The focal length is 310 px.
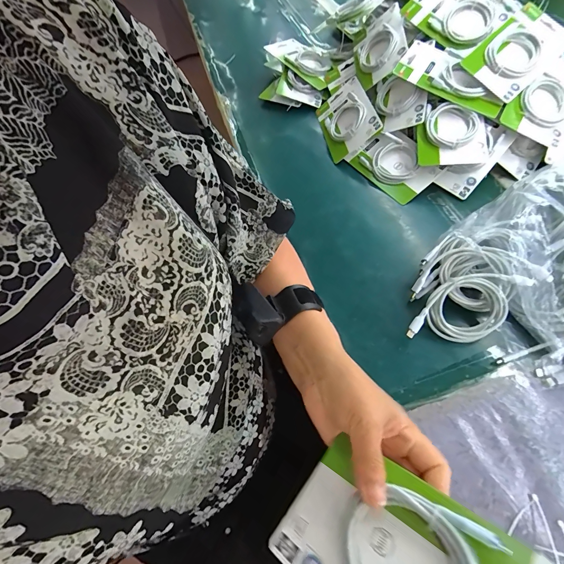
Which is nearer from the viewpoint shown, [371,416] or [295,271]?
[371,416]

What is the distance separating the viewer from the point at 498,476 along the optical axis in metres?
0.308

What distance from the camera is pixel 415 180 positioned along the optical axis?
51.5 cm

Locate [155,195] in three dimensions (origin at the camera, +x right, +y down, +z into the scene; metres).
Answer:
(-0.081, -0.055, 0.194)

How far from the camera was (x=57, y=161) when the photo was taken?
16.0 cm

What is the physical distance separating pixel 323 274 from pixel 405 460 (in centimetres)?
25.5

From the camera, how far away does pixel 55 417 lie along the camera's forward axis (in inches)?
6.57

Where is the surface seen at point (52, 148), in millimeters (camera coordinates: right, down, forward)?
(-118, -69, 157)

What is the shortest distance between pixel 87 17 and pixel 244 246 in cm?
20.9

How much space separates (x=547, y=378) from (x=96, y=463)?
0.446 meters

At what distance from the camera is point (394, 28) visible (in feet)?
1.885

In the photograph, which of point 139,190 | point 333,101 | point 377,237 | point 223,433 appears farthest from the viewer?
point 333,101

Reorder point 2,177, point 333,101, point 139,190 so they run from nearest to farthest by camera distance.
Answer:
point 2,177 < point 139,190 < point 333,101

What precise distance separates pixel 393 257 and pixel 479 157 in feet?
0.735

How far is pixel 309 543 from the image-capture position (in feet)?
0.708

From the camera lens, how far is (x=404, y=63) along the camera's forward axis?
0.530 metres

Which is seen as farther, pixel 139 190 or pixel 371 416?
pixel 371 416

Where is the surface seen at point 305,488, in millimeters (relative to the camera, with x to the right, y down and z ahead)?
(19, 166, 245)

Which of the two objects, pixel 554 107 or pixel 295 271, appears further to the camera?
pixel 554 107

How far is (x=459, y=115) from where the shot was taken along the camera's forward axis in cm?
50.8

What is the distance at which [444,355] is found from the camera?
0.382 metres

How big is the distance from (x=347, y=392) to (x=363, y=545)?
0.098 metres

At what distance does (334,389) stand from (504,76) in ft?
1.877
